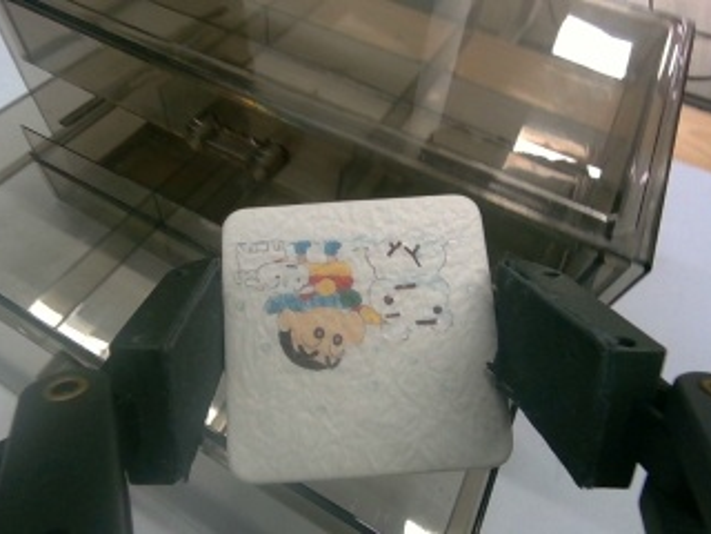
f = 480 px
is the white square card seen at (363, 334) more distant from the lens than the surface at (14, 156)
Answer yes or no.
no

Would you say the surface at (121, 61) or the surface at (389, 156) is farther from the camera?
The surface at (121, 61), it's more distant.

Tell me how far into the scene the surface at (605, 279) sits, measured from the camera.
About 12.6 centimeters from the camera.

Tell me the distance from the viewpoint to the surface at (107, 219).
I'd say 21.8 centimeters.

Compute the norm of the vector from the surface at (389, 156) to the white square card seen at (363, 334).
About 6.0 centimeters, straight-line.

